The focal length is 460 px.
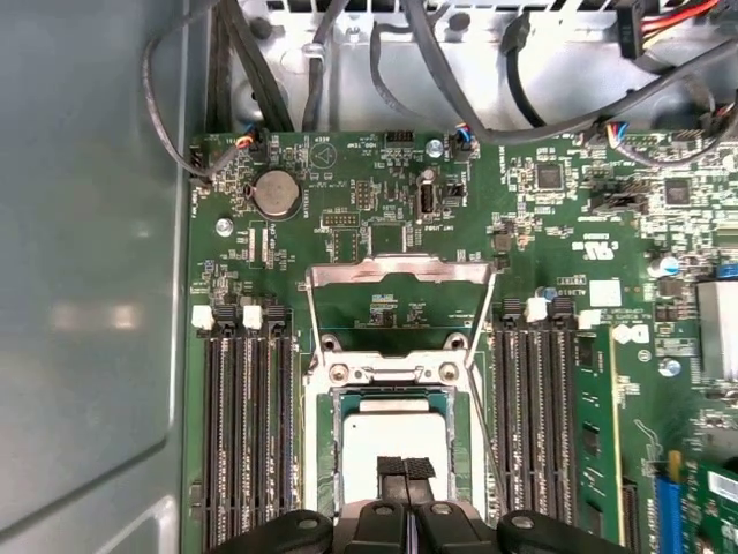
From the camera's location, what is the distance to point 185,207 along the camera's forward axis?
0.20 meters

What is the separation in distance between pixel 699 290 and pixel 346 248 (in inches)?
6.14

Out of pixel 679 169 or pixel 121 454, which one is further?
pixel 679 169

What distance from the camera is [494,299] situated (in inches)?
7.78

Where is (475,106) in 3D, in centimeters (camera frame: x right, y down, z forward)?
(5.2, -8.6, 22.2)

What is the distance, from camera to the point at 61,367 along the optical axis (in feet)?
0.40

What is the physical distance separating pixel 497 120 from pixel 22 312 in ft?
0.67

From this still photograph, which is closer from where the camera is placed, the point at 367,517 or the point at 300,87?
the point at 367,517

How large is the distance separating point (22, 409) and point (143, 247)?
0.244ft

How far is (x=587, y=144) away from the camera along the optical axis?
0.673ft

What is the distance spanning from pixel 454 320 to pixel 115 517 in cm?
14.4

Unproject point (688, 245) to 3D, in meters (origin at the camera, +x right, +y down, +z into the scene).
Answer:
(0.143, -0.017, 0.202)

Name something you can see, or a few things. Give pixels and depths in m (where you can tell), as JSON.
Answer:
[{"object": "cpu cover", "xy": [398, 272]}, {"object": "grey case wall", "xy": [92, 289], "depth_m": 0.137}]

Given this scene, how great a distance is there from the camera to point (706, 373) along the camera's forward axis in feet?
0.64

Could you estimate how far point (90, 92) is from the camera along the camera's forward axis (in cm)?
13.6

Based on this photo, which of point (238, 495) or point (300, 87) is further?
point (300, 87)

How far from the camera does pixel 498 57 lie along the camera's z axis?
0.735 feet

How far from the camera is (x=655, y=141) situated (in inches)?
8.14
